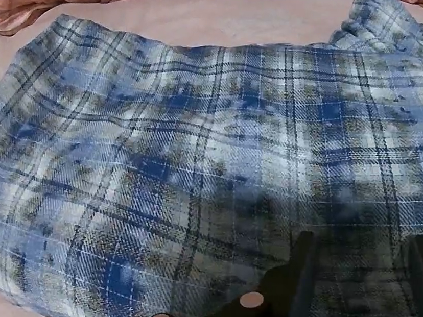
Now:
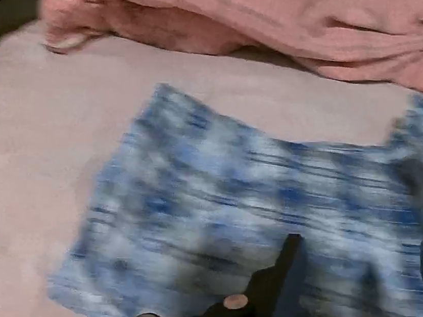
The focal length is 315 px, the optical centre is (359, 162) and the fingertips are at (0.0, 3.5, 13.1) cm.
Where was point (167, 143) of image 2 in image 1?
[50, 68]
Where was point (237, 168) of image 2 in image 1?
[122, 81]
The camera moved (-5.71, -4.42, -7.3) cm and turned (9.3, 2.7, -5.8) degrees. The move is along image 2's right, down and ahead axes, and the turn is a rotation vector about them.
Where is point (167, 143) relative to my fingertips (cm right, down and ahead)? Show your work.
Same point in image 1: (50, 68)
Lens distortion: too large to triangulate
Estimated depth ≈ 19.3 cm
Right of the camera ≈ -13.7 cm
Down from the camera ≈ -1.3 cm
From the fingertips = (right, down, depth) - fingertips = (-13.7, -1.3, 19.3) - (0.0, 3.5, 13.1) = (-13.7, -4.8, 6.2) cm
If I closed now, would that point be between the fingertips? no
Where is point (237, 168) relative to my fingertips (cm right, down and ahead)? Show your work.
Same point in image 1: (122, 81)
Lens distortion: too large to triangulate
Estimated depth ≈ 22.1 cm
Right of the camera ≈ -9.0 cm
Down from the camera ≈ 0.5 cm
From the fingertips = (right, down, depth) - fingertips = (-9.0, 0.5, 22.1) - (0.0, 3.5, 13.1) = (-9.0, -3.0, 9.0) cm
If I closed now, would that point be between the fingertips? no
